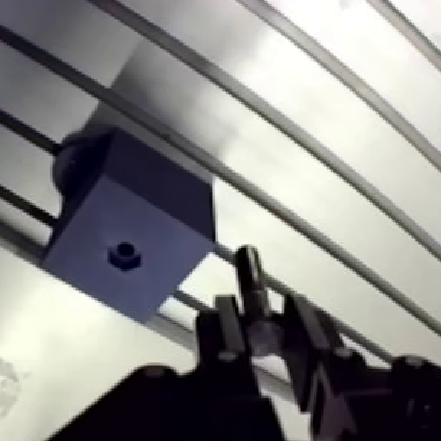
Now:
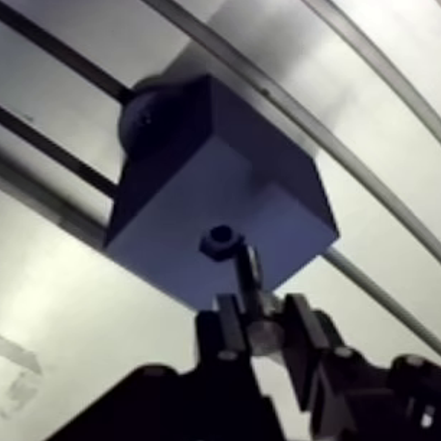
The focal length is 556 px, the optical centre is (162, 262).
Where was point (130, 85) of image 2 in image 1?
[59, 141]
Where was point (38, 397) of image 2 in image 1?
[18, 402]
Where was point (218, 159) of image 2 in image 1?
[110, 193]
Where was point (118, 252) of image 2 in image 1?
[52, 268]
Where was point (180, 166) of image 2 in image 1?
[85, 200]
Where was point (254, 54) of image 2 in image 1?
[152, 108]
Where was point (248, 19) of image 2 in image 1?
[141, 81]
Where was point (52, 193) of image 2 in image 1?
[11, 230]
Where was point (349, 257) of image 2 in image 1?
hidden
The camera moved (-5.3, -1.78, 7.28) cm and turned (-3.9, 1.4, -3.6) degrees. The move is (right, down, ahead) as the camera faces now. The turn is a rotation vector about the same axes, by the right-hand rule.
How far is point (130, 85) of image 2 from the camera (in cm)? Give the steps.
In image 1: (59, 141)
Lens distortion: too large to triangulate
Depth by eye ≈ 26.5 cm
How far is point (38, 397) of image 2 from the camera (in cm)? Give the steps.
In image 1: (18, 402)
Lens distortion: too large to triangulate
Depth by eye ≈ 41.3 cm
